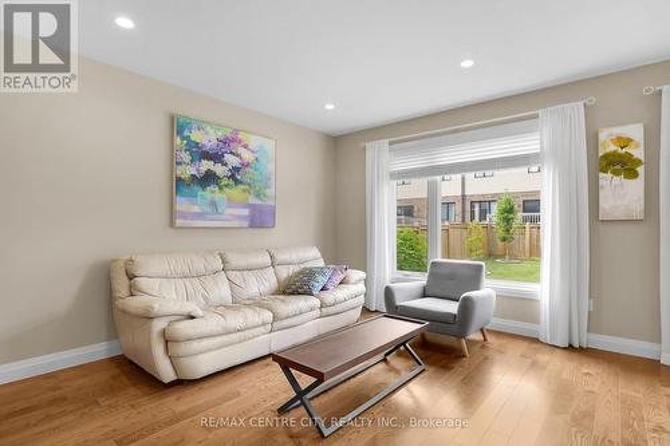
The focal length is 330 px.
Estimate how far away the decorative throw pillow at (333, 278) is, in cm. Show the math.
Endpoints: (321, 290), (346, 265)
Actual span ≈ 40.7 cm
Span in the image = √((346 - 321)² + (290 - 265)²) = 35 px
Distance from the camera = focal length · actual span / span in the image = 330 · 40.7 / 35 = 383.7 cm
